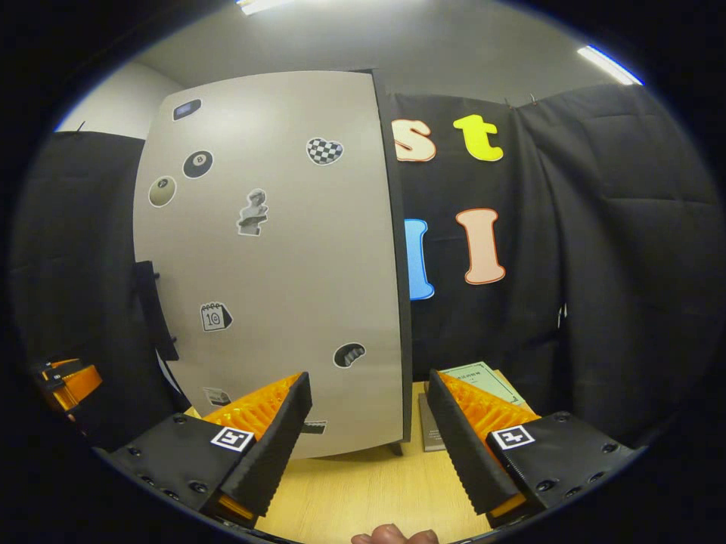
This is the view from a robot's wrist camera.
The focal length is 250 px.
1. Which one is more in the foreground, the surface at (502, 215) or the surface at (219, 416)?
The surface at (219, 416)
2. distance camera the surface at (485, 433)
Approximately 6.8 cm
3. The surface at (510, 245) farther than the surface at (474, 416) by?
Approximately 72.6 cm
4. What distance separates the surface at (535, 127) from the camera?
Approximately 66.6 cm
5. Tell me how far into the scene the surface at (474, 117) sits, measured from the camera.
Approximately 79.4 cm
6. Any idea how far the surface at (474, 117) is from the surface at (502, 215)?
Approximately 55.5 cm
